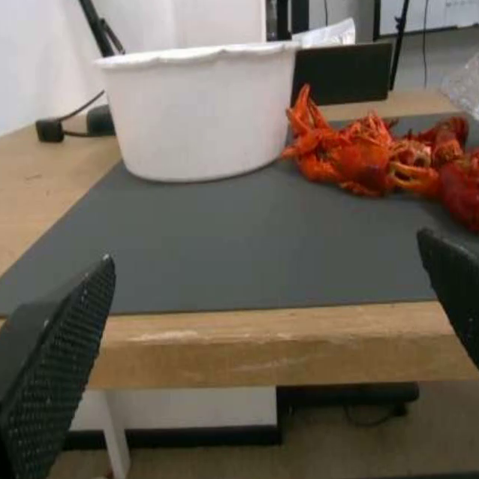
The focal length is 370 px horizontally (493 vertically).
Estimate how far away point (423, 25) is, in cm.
231.9
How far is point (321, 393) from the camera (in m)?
1.17
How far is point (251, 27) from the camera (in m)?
0.70
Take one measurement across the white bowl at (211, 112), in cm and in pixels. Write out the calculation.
True size ≈ 17.4 cm
Opposite edges: (114, 121), (287, 106)
Size in the image = √((287 - 114)² + (121 - 106)²) = 174 px
